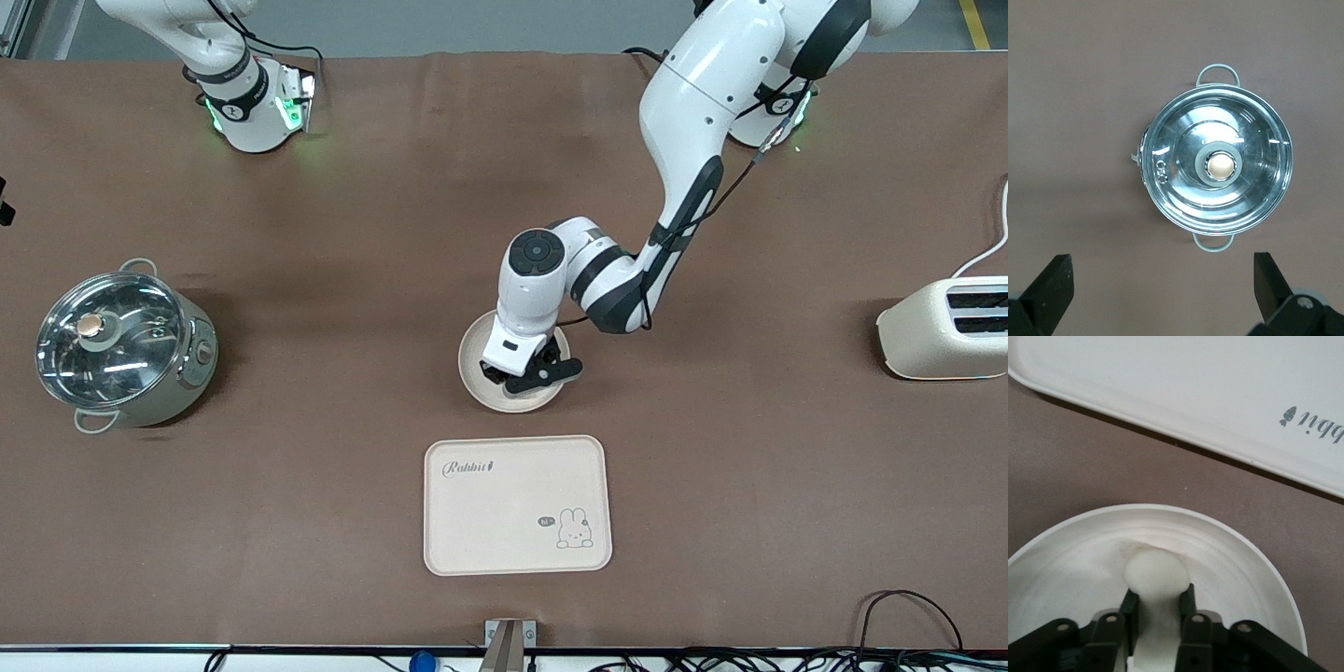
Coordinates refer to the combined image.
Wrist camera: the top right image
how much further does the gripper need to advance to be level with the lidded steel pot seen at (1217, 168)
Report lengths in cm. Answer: 27.4 cm.
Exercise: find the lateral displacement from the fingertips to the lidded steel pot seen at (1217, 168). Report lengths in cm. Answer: Something like 6.2 cm right.
